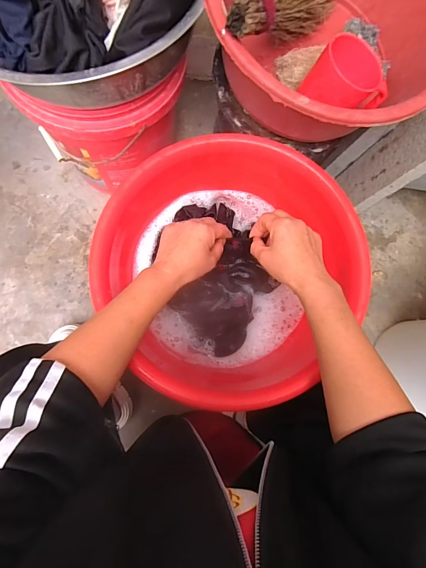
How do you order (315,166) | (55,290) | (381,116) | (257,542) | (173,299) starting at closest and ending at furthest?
(257,542)
(381,116)
(315,166)
(173,299)
(55,290)

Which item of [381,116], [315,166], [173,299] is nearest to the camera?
[381,116]

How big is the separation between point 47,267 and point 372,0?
826 mm

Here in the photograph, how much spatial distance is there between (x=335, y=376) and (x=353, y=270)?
0.547 feet

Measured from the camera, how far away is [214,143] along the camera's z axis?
1.464 feet

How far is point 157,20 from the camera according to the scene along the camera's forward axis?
356 mm

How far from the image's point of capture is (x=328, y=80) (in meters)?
0.40

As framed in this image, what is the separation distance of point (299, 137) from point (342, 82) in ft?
0.32

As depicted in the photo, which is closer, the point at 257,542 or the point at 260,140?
the point at 257,542

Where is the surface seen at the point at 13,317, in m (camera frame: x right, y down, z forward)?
(-0.475, 0.080, 0.751)

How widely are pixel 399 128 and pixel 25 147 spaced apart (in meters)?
0.83

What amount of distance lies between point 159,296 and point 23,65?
322 mm

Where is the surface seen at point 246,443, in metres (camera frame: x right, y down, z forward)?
(0.050, 0.233, 0.460)

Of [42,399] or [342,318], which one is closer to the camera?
[42,399]

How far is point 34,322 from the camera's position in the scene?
29.63 inches

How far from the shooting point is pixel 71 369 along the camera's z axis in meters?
0.29

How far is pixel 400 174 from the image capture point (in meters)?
0.53

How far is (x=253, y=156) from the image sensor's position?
0.46 m

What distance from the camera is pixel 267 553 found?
8.81 inches

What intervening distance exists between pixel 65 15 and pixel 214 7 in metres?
0.17

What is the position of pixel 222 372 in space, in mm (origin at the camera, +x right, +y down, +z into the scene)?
(16, 139, 497)

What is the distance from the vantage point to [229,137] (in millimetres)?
443

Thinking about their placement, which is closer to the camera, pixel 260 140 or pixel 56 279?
pixel 260 140
